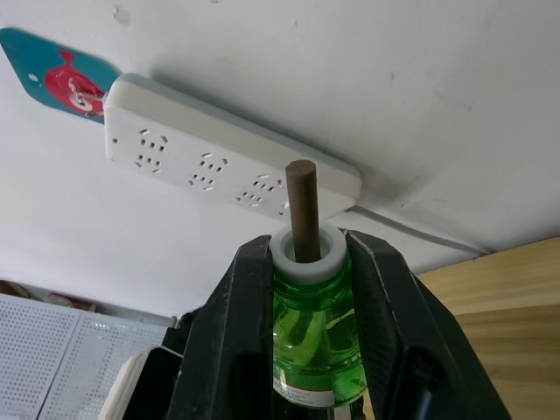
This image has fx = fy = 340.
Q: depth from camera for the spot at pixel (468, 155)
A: 23.3 cm.
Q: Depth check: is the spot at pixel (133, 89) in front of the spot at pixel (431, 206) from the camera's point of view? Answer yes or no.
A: Yes.
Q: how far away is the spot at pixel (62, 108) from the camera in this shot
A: 25.7 cm.
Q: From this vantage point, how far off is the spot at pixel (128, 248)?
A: 50.7 cm.
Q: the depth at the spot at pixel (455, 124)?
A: 21.3 cm.
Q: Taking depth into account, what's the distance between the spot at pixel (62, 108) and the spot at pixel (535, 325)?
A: 41.6 cm.
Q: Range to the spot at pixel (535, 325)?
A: 27.6 cm.
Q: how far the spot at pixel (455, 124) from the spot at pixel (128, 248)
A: 46.5 cm.
